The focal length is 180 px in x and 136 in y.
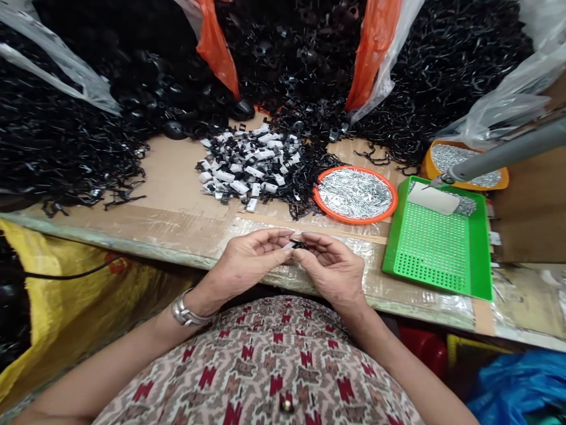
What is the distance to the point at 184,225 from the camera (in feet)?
1.037

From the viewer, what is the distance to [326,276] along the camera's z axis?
226 mm

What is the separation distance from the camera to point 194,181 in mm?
351

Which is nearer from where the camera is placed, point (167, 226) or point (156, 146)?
point (167, 226)

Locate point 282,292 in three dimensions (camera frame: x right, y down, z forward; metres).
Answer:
(-0.001, 0.210, 0.373)

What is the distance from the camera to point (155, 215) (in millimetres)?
318

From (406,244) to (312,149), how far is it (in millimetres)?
302

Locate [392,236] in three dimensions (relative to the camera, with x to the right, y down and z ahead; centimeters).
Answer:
(18.8, 5.4, 31.8)

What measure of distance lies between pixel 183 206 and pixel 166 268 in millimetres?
360

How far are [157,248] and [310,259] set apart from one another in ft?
0.786

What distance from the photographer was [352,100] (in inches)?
14.75

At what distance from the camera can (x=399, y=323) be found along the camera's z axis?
20.73 inches

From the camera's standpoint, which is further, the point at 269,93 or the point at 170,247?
the point at 269,93

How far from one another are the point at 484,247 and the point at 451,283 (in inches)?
3.84

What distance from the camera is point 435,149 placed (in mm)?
368

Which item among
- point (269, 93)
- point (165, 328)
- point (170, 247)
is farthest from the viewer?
point (269, 93)

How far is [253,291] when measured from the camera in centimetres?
36.0

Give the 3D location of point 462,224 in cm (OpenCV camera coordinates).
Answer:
(34.2, 2.9, 35.0)

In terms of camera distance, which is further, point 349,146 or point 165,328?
point 349,146

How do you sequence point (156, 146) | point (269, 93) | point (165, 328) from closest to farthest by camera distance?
1. point (165, 328)
2. point (156, 146)
3. point (269, 93)

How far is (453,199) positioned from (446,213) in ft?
0.121

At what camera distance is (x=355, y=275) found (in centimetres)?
22.9

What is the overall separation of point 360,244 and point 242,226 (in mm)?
209
